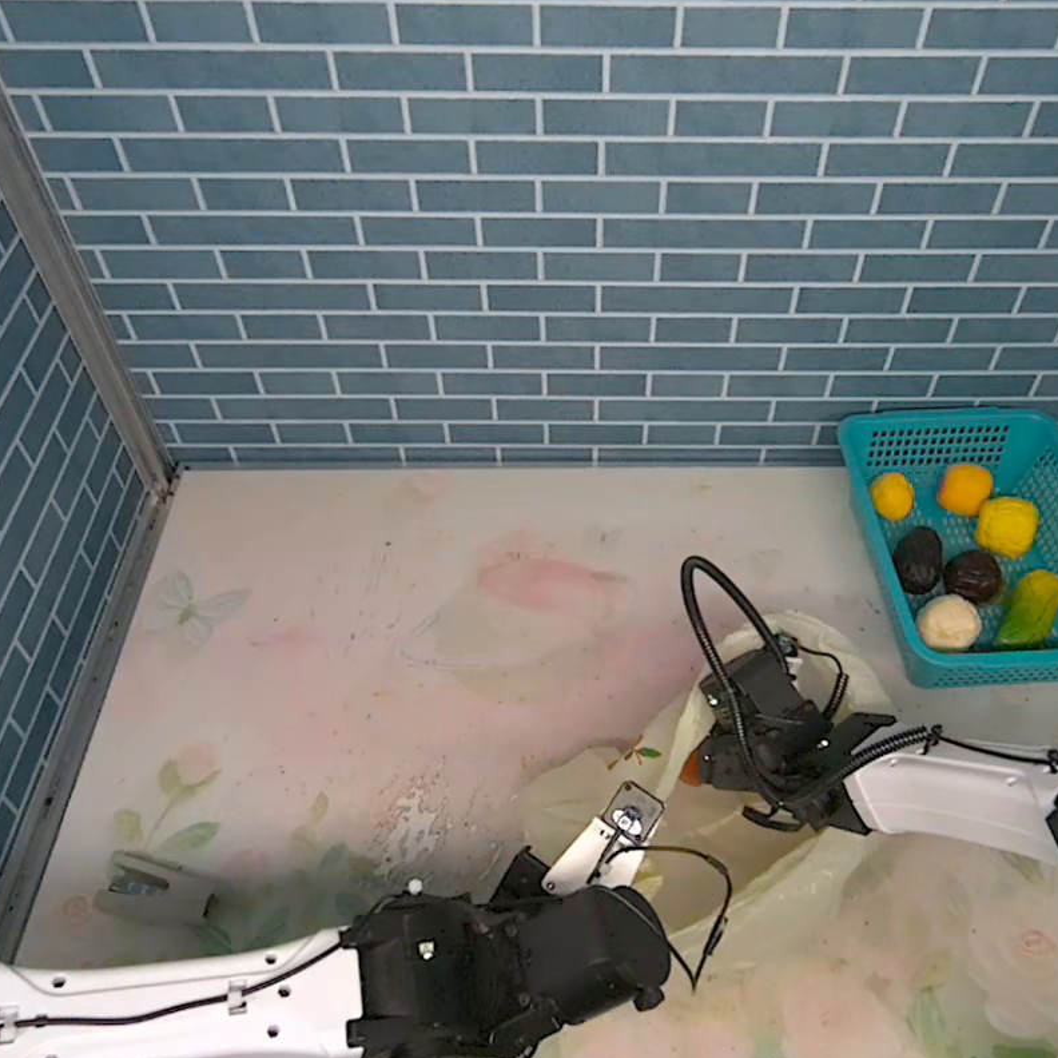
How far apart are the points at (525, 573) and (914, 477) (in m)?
0.484
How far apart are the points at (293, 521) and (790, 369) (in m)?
0.624
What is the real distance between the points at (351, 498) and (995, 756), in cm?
85.7
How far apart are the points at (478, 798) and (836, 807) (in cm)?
38.9
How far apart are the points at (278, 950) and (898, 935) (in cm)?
59.1
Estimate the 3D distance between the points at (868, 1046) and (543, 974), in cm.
43.1
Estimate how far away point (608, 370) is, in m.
1.168
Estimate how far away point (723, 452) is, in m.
1.265
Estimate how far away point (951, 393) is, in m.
1.188
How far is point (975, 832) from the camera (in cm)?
59.5
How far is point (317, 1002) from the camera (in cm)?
48.2
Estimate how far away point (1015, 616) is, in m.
1.055
